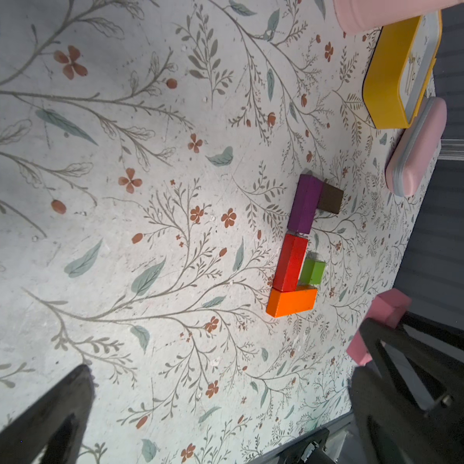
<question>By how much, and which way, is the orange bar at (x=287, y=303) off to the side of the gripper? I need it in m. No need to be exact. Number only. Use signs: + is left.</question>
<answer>-0.07</answer>
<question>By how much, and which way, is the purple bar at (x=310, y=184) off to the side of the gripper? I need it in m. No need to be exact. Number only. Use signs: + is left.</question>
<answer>-0.09</answer>
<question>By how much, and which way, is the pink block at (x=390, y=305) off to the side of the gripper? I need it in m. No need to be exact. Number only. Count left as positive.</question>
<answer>-0.11</answer>
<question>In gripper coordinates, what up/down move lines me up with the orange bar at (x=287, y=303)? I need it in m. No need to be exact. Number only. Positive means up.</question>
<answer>-0.12</answer>
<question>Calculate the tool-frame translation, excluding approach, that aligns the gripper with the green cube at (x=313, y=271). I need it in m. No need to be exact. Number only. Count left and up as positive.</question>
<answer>[-0.11, -0.10]</answer>
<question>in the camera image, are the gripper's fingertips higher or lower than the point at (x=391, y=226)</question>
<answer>lower</answer>
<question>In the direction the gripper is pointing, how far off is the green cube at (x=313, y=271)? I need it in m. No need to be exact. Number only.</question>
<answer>0.21</answer>
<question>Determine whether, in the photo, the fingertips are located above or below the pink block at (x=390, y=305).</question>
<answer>below</answer>
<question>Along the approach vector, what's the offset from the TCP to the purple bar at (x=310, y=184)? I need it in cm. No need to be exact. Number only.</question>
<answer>21</answer>
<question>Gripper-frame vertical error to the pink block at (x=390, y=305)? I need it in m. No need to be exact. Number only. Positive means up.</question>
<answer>-0.03</answer>
